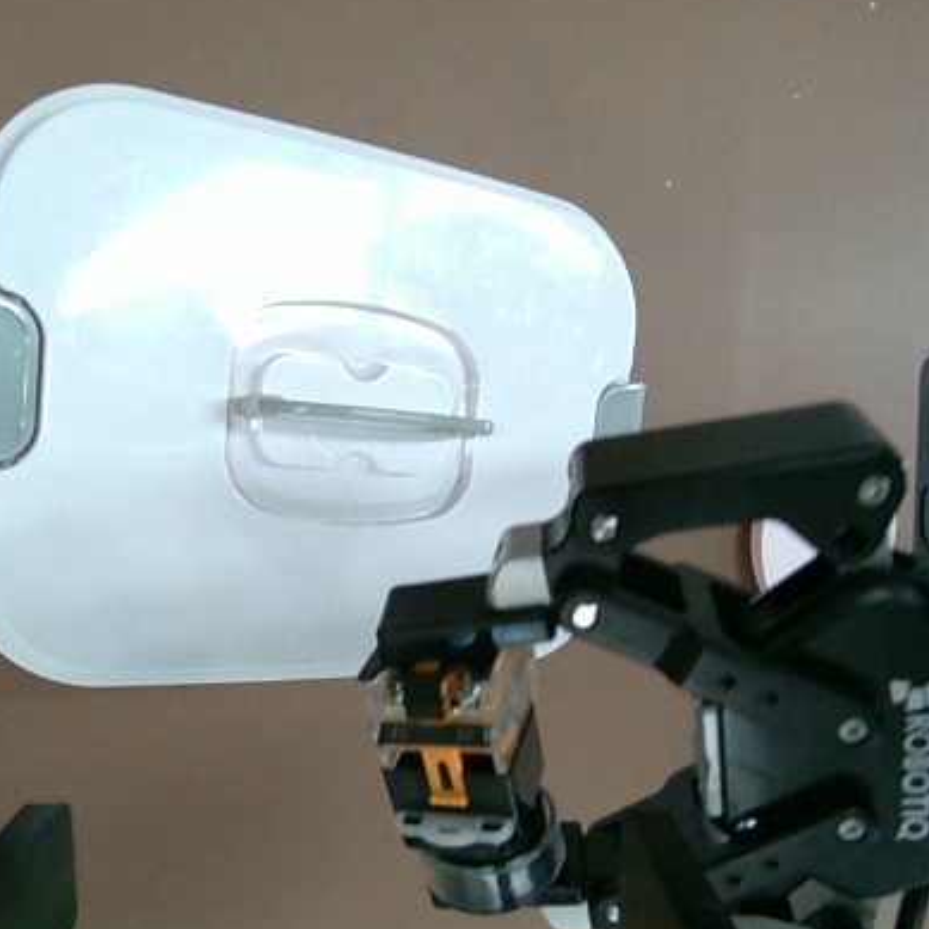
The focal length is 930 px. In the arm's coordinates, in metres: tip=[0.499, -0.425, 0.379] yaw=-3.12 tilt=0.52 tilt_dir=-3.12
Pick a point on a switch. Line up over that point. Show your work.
Switch: at (457, 748)
Where the gripper would land: (85, 628)
Offset right in the image ≈ 0.025 m
Offset up in the image ≈ 0.015 m (measured parallel to the ground, though from here the point appears below the landing spot)
Image right, in the arm's axes = (cos(yaw), sin(yaw)) = (cos(-3.12), sin(-3.12)) = (-1.000, -0.022)
Image up, in the arm's axes = (-sin(yaw), cos(yaw)) = (0.022, -1.000)
Move = offset right × image right + offset up × image up = 0.025 × (-1.000, -0.022) + 0.015 × (0.022, -1.000) = (-0.025, -0.016) m
Goal = tip + move = (0.499, -0.425) + (-0.025, -0.016) = (0.474, -0.441) m
Length of the move = √((-0.025)² + (-0.016)²) = 0.030 m
Already lined up (within 0.02 m)? 0.030 ≥ 0.02, so no
